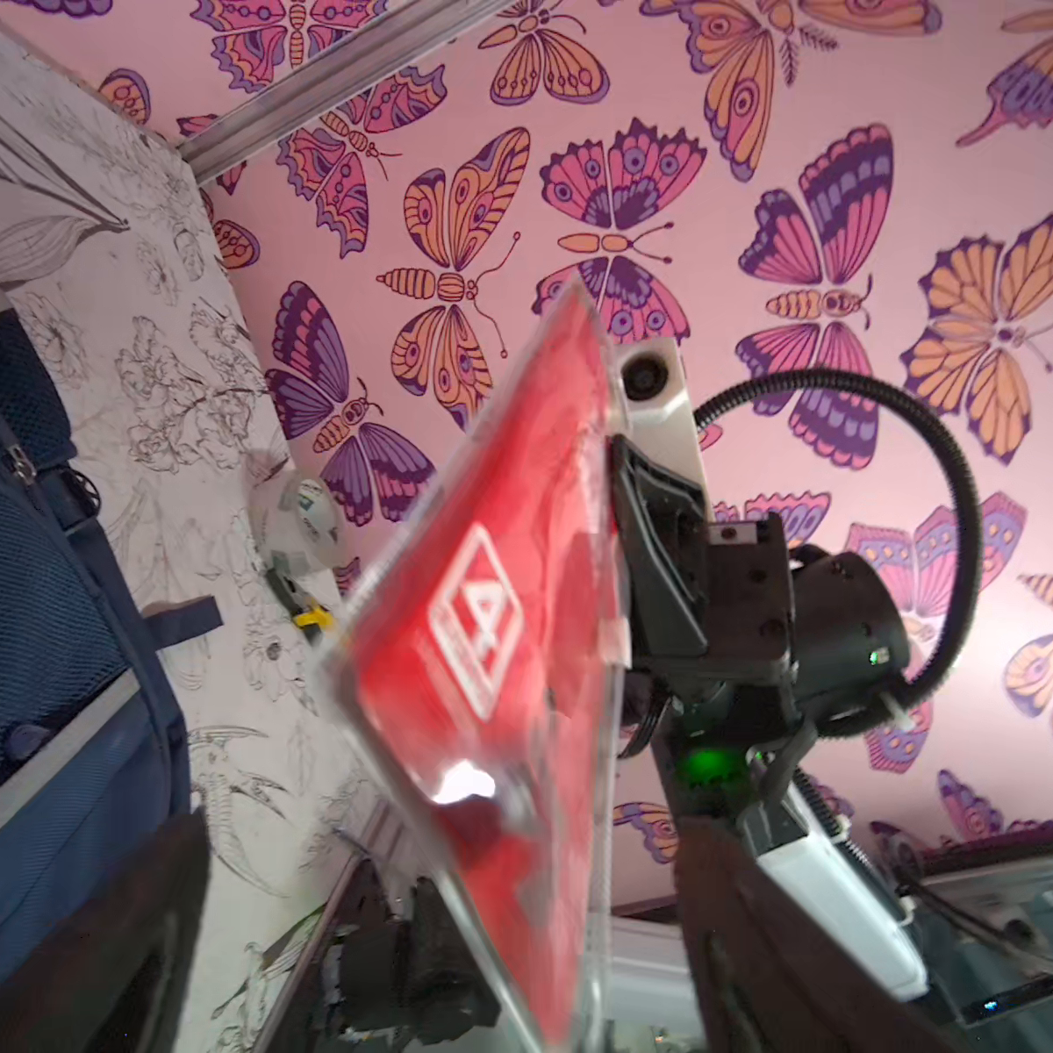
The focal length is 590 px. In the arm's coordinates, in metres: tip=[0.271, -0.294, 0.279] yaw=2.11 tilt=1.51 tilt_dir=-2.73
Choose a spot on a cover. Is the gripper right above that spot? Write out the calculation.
Cover: pixel (497, 639)
Where the gripper would land: (435, 855)
Error right in the image ≈ -0.022 m, after correcting for the viewing angle (in raw pixels, the point is right of the landing spot)
Error up in the image ≈ 0.016 m
Image right, in the arm's axes = (cos(yaw), sin(yaw)) = (cos(2.11), sin(2.11)) = (-0.513, 0.858)
Image up, in the arm's axes = (-sin(yaw), cos(yaw)) = (-0.858, -0.513)
Move = error right × image right + error up × image up = -0.022 × (-0.513, 0.858) + 0.016 × (-0.858, -0.513) = (-0.002, -0.027) m
New position = tip + move = (0.271, -0.294) + (-0.002, -0.027) = (0.269, -0.321) m
Length of the move = √((-0.002)² + (-0.027)²) = 0.027 m
Lined up (within 0.02 m)? 0.027 ≥ 0.02, so no
